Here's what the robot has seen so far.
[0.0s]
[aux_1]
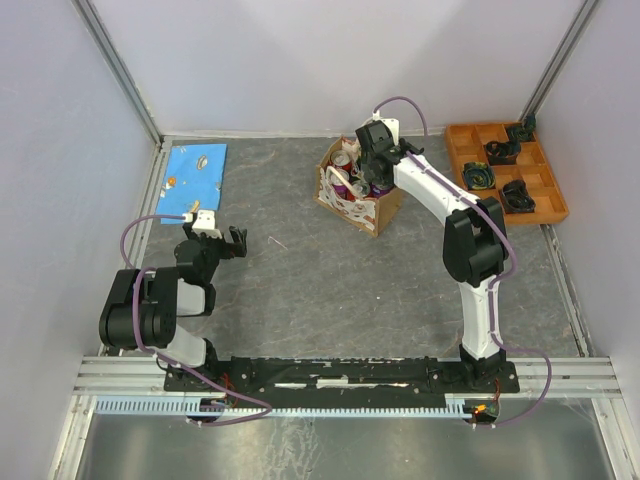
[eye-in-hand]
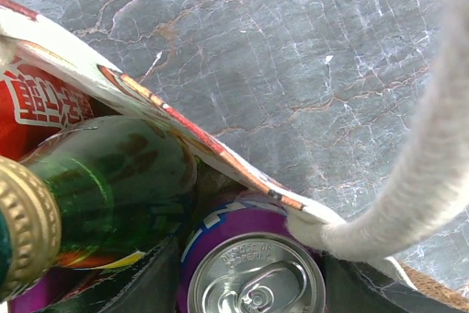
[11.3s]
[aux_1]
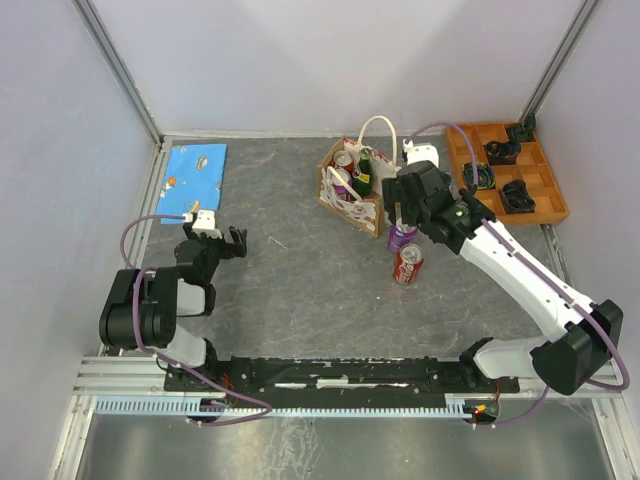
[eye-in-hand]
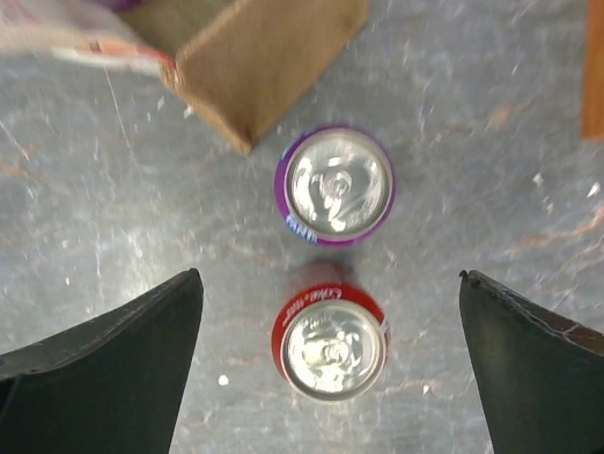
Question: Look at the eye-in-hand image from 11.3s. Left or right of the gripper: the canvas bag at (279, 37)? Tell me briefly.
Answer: The canvas bag at (279, 37)? left.

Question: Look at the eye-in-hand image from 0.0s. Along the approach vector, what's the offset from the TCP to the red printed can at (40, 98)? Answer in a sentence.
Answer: That'd be 3.7 cm.

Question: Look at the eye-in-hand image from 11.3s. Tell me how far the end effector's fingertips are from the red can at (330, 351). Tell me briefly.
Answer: Around 9.1 cm to the red can at (330, 351).

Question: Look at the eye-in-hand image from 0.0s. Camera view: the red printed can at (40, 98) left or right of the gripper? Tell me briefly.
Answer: From what I can see, left.

